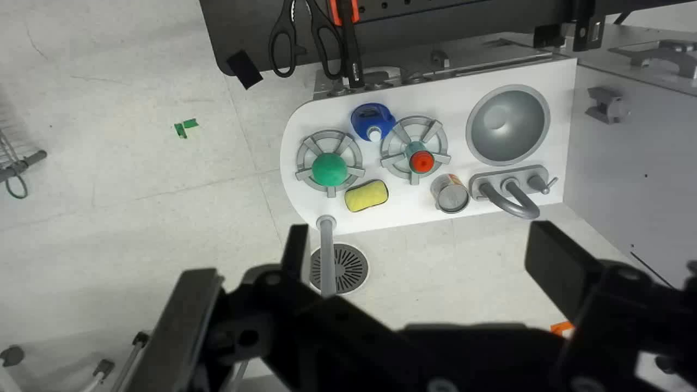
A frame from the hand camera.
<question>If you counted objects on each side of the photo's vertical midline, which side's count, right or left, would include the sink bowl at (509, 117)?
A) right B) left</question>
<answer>A</answer>
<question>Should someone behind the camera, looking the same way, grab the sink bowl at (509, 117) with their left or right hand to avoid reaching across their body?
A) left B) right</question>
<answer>B</answer>
